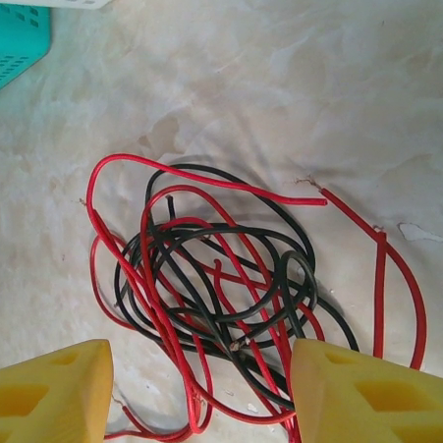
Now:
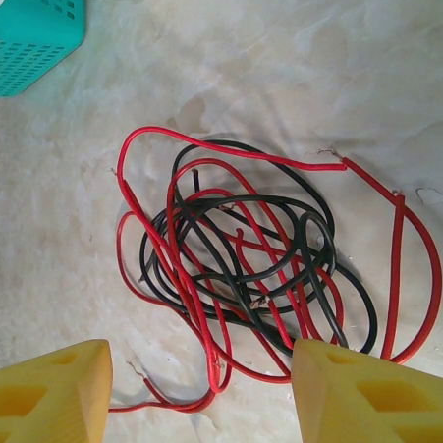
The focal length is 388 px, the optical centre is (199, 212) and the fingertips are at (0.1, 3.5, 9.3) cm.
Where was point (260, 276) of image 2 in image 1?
[241, 316]
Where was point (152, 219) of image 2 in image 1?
[127, 243]
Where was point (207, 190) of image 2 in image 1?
[183, 218]
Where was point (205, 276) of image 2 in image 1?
[182, 310]
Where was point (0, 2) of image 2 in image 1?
out of view
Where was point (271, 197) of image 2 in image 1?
[250, 229]
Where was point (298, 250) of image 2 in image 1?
[278, 287]
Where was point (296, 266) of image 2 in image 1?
[276, 301]
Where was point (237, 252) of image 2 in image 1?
[215, 286]
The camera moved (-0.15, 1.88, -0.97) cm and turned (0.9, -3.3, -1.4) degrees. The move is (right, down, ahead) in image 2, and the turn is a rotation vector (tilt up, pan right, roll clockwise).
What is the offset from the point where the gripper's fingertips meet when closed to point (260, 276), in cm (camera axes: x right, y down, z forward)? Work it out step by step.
Match in image 1: (241, 316)
Lens distortion: small
Without the rotation = (241, 316) rotated by (-0.9, 3.3, 1.4) degrees = (261, 325)
Shift in y = 325 - 276 = 49 px
Pixels from centre = 325 - 212 = 113 px
Depth = (focal length × move down - pixels from centre × move ahead) / shift = (388 × 1.88 - 113 × (-0.97)) / 49 = (729.44 - (-109.61)) / 49 = 839.05 / 49 = 17.1 cm
Right of the camera = (x - centre x) × depth / focal length = (260 - 199) × 17.1 / 388 = 2.7 cm
Down from the camera = (y - centre y) × depth / focal length = (276 - 212) × 17.1 / 388 = 2.8 cm
Offset = (right, down, depth) - fingertips = (2.7, 2.8, 17.1) - (0.1, 3.5, 9.3) = (2.6, -0.7, 7.8) cm
Between the fingers? no
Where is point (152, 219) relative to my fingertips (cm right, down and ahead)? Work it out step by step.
Match in image 1: (127, 243)
Lens distortion: small
Without the rotation = (127, 243) rotated by (-0.9, 3.3, 1.4) degrees = (149, 247)
Shift in y = 247 - 219 = 28 px
Pixels from centre = 247 - 212 = 35 px
Depth = (focal length × move down - pixels from centre × move ahead) / shift = (388 × 1.88 - 35 × (-0.97)) / 28 = (729.44 - (-33.95)) / 28 = 763.39 / 28 = 27.3 cm
Right of the camera = (x - centre x) × depth / focal length = (152 - 199) × 27.3 / 388 = -3.3 cm
Down from the camera = (y - centre y) × depth / focal length = (219 - 212) × 27.3 / 388 = 0.5 cm
Offset = (right, down, depth) - fingertips = (-3.3, 0.5, 27.3) - (0.1, 3.5, 9.3) = (-3.4, -3.0, 18.0) cm
Between the fingers? no
